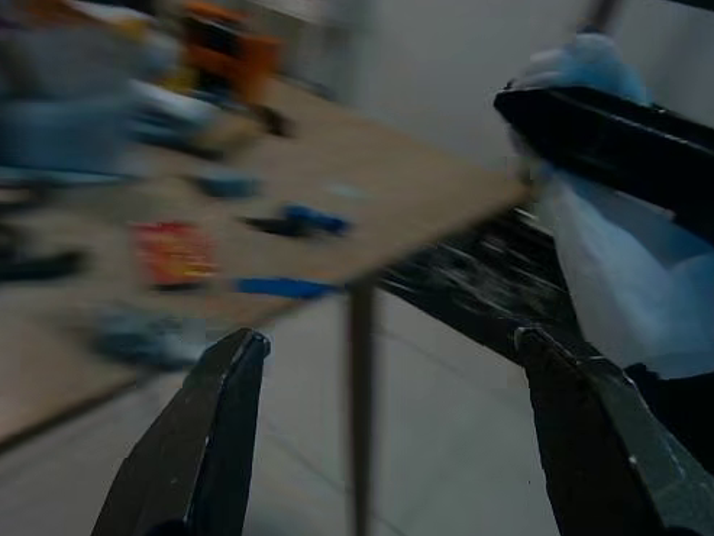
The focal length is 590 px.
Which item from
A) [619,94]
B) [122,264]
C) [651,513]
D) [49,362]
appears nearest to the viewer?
[651,513]

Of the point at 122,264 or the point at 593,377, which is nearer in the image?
the point at 593,377

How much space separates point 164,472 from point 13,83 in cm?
46.7

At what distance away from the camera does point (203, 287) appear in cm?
38.4

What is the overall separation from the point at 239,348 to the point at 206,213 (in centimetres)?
40.5

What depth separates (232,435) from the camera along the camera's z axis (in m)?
0.08

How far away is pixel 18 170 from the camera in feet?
1.47

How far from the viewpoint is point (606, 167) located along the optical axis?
0.634 feet

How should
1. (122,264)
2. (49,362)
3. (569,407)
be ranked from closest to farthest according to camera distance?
(569,407)
(49,362)
(122,264)

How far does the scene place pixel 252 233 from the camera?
1.541ft

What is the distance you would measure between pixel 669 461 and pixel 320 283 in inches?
14.21

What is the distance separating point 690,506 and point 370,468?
0.79m

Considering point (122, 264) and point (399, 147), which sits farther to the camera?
point (399, 147)

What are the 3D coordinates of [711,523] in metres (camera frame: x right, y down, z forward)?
(0.039, 0.028, 0.065)

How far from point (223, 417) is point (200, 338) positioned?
10.34 inches

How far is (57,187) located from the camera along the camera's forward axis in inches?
17.51

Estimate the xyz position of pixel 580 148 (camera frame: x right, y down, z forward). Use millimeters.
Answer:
(74, -40, 197)

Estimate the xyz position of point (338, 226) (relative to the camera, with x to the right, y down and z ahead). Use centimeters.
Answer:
(-1.6, -3.6, 51.4)

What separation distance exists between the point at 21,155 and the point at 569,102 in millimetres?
413

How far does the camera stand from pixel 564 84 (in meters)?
0.20

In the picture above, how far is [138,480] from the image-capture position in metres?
0.07

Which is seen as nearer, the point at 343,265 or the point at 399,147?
the point at 343,265

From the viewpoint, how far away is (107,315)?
333mm
